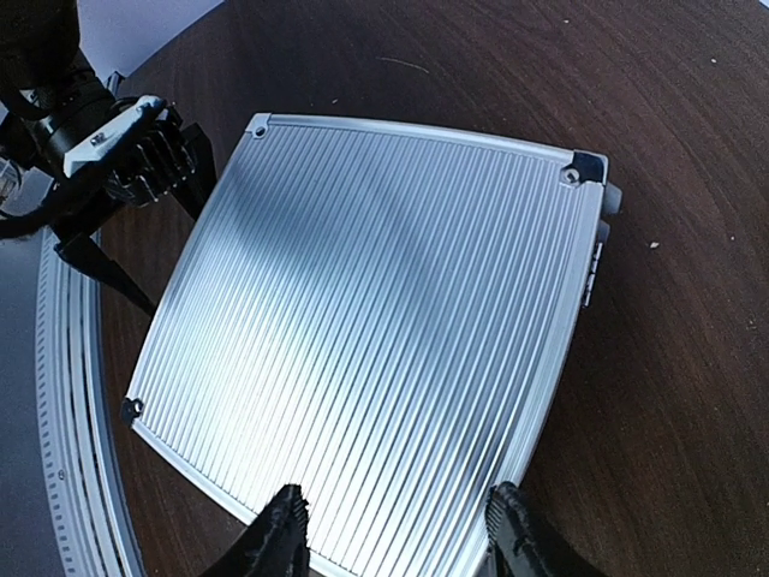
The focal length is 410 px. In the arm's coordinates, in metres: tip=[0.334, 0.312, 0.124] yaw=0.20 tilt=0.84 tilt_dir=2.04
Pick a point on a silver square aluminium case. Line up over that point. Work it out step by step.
Silver square aluminium case: at (358, 337)
Where the gripper would land: (433, 485)
Gap right in the picture ~ -0.027 m
Gap up in the picture ~ 0.058 m
Picture right, in the arm's axes = (cos(yaw), sin(yaw)) = (cos(0.20), sin(0.20)) = (0.980, 0.199)
Picture up, in the arm's axes = (-sin(yaw), cos(yaw)) = (-0.199, 0.980)
Move = gap right * picture right + gap up * picture up = -0.027 * (0.980, 0.199) + 0.058 * (-0.199, 0.980) = (-0.038, 0.051) m
Goal = tip + move = (0.334, 0.312) + (-0.038, 0.051) = (0.296, 0.363) m
Length of the move = sqrt((-0.038)**2 + 0.051**2) = 0.064 m
Lined up already (within 0.02 m)? 0.064 >= 0.02, so no
